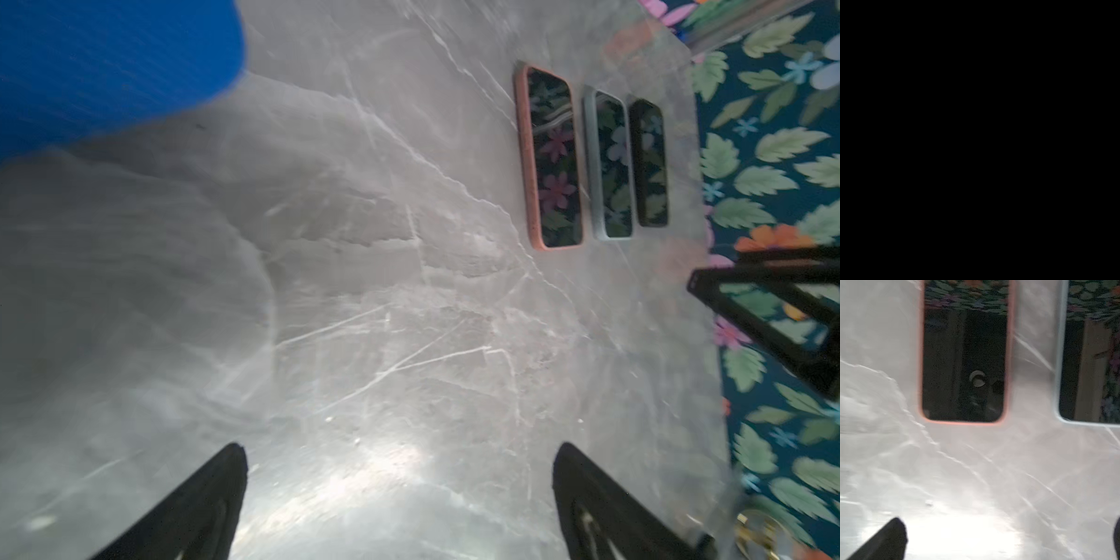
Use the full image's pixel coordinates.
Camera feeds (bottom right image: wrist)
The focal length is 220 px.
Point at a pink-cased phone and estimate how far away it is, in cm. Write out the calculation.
Position in the image: (966, 323)
Opposite edges: (922, 320), (1008, 323)
Apparent size = √((1008 − 922)² + (323 − 320)²) = 86 px
Actual size ≈ 7.0 cm
Depth = focal length × actual size / apparent size = 220 × 7.0 / 86 = 17.9 cm
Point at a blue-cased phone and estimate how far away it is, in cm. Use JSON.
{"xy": [1104, 328], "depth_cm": 18.3}
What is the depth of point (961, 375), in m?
0.182
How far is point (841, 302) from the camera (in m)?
0.182
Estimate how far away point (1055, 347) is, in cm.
19.2
